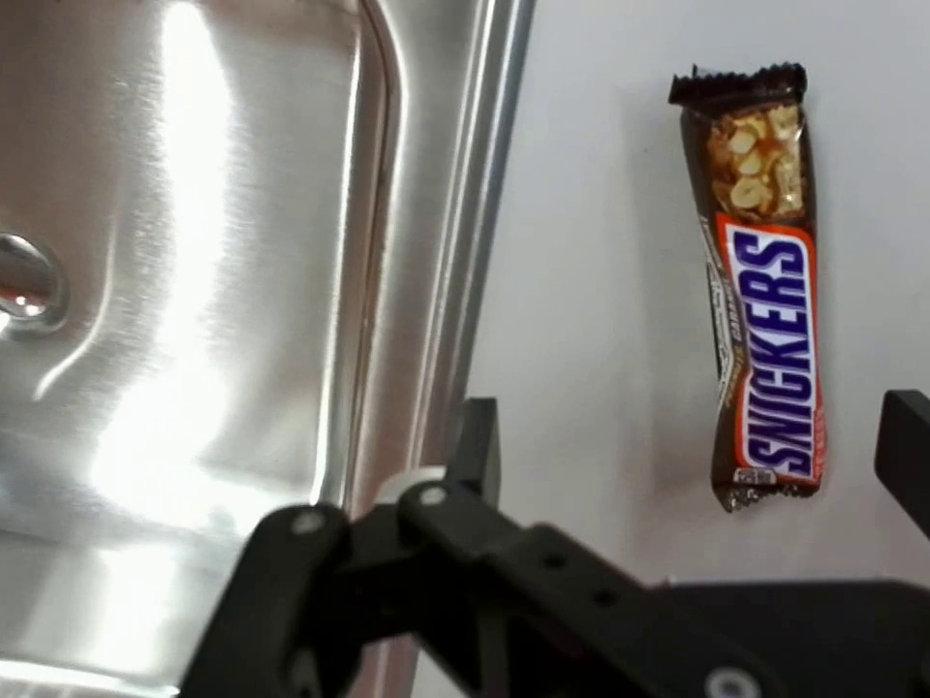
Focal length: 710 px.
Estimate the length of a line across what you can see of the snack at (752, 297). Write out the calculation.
Actual span ~ 12.8 cm
Endpoints: (736, 73), (767, 495)
Span in the image = sqrt((767 - 736)**2 + (495 - 73)**2) = 423 px
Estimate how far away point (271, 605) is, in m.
0.09
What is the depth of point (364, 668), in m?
0.28
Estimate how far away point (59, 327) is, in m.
0.36
